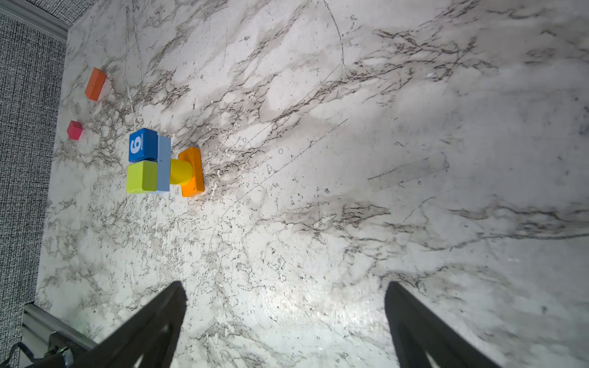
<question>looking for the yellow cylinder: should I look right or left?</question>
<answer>left</answer>
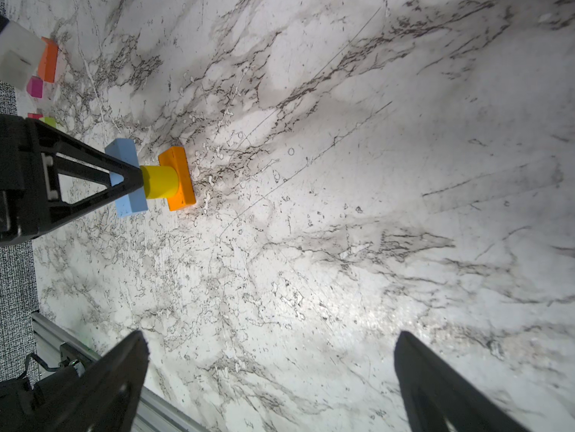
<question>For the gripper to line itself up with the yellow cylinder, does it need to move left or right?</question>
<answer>left</answer>
